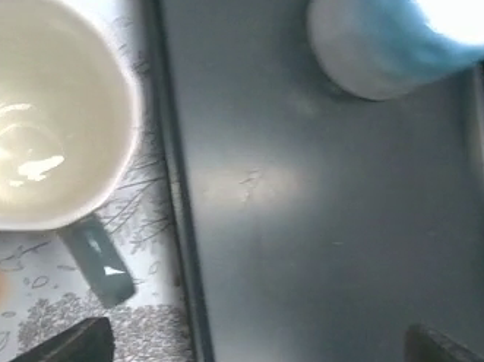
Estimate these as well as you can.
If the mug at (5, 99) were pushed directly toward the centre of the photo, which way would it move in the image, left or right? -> Right
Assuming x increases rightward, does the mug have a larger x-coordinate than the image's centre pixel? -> No
